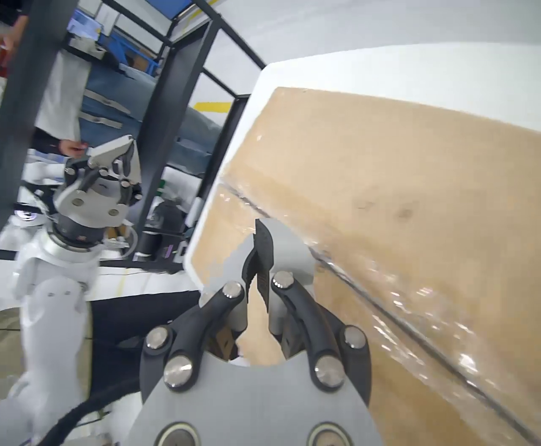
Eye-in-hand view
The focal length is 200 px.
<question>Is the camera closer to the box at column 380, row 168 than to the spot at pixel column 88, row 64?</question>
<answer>Yes</answer>
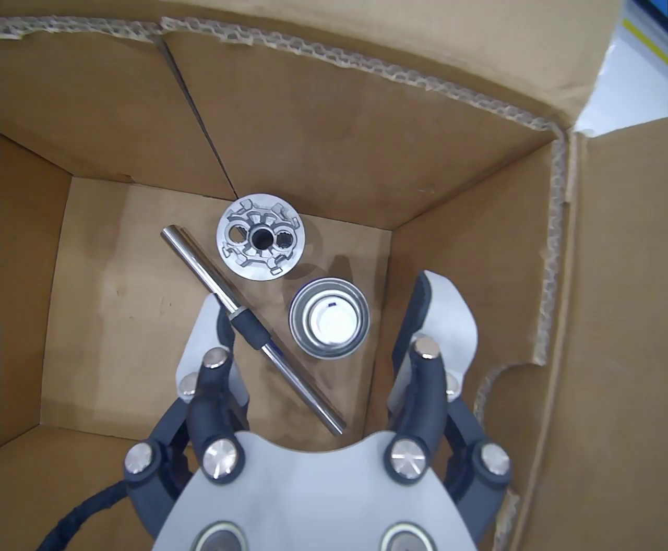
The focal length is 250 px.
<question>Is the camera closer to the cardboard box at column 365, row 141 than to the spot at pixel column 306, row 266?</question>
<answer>Yes</answer>
